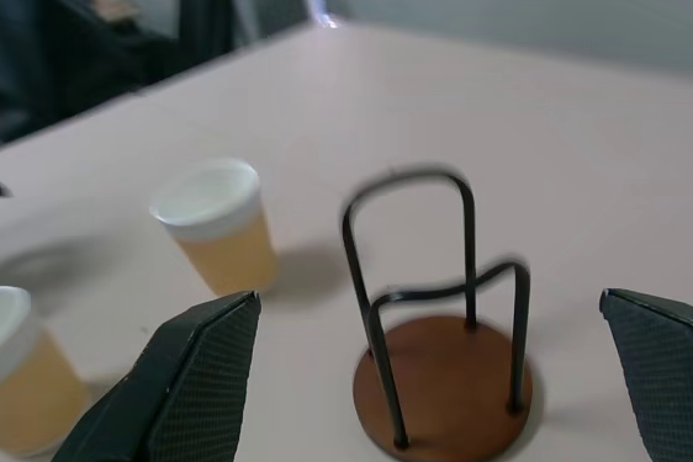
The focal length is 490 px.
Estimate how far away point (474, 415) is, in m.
0.262
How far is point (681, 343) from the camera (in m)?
0.077
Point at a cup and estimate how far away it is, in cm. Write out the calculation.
Location: (236, 227)
Edge pixels: (187, 171), (273, 280)
Apparent size = sqrt((273 - 187)^2 + (280 - 171)^2) = 139 px
Actual size: about 10.4 cm
Distance = focal length * actual size / apparent size = 490 * 10.4 / 139 = 36.7 cm
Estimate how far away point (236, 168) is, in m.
0.355
